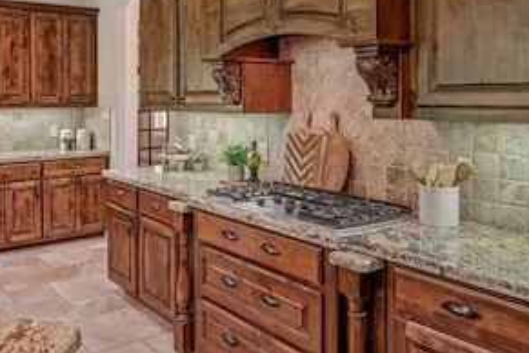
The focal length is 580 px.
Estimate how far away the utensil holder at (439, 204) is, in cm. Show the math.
Endpoints: (418, 206), (460, 206)
True span ≈ 17.5 cm
Apparent span = 460 − 418 = 42 px
Depth = focal length × true span / apparent span = 580 × 17.5 / 42 = 241.7 cm
